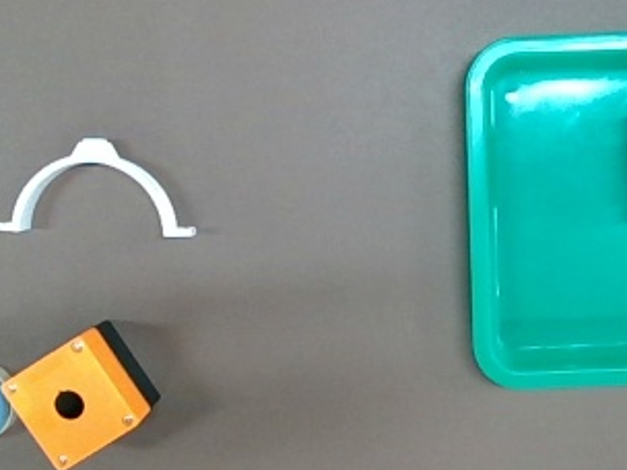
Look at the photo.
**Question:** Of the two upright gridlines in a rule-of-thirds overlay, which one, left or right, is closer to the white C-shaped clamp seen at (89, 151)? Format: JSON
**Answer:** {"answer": "left"}

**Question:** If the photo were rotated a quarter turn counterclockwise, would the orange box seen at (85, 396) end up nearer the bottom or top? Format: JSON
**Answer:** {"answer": "bottom"}

